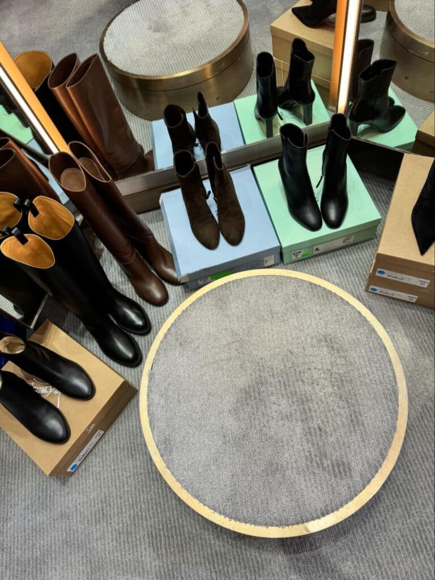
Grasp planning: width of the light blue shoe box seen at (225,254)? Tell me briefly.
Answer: The light blue shoe box seen at (225,254): about 27.9 cm.
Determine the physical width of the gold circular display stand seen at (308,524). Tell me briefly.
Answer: I'd estimate 57.5 cm.
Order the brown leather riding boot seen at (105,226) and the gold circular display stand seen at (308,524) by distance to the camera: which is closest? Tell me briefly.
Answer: The gold circular display stand is in front.
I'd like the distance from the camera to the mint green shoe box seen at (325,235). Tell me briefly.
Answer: Around 129.8 cm.
